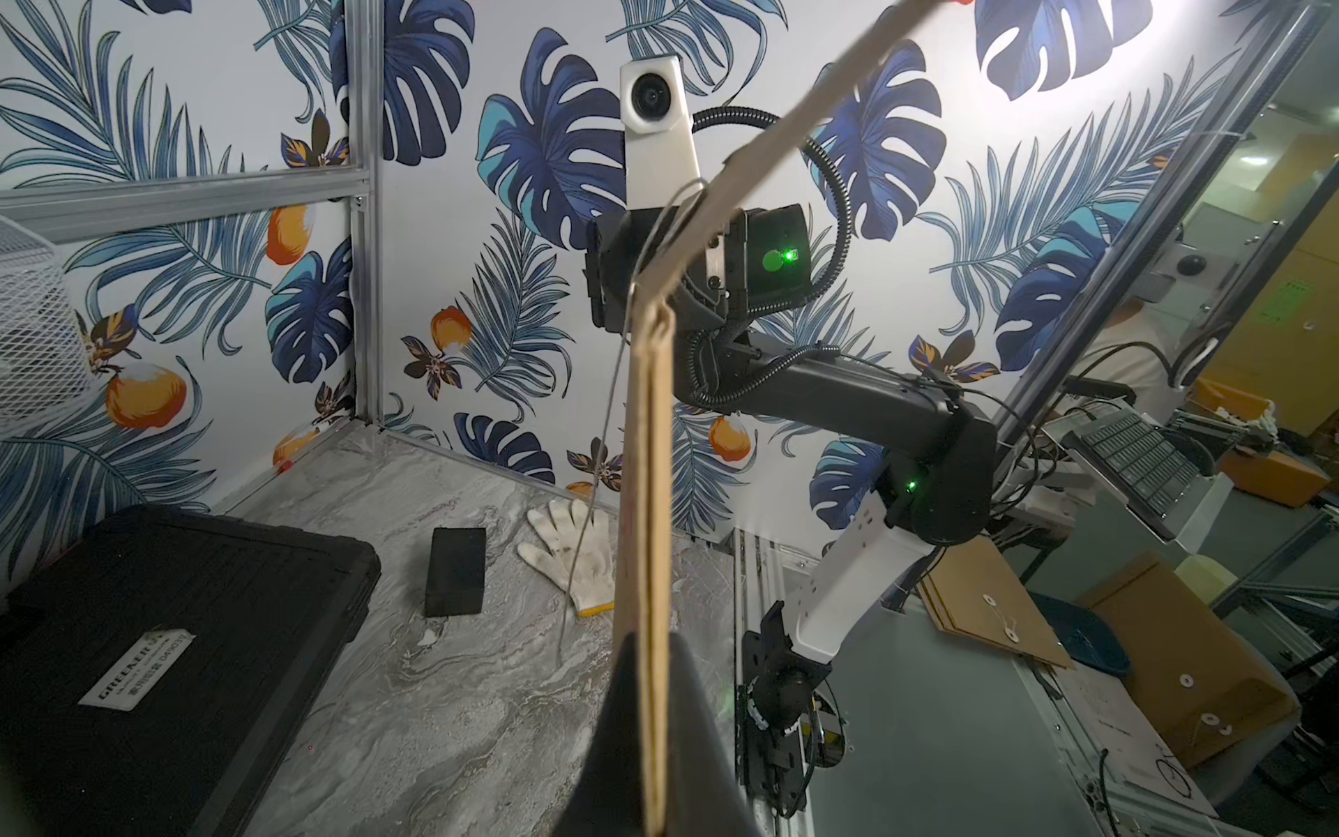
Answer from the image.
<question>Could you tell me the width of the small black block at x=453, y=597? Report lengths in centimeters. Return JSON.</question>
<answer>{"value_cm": 6.9}</answer>
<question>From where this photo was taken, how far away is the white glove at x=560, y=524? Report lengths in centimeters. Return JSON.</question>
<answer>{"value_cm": 77.8}</answer>
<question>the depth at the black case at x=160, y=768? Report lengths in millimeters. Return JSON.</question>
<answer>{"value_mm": 362}</answer>
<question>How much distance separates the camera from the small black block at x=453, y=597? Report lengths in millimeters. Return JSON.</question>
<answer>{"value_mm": 592}</answer>
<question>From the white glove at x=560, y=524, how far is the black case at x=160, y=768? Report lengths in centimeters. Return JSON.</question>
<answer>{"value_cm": 47.6}</answer>
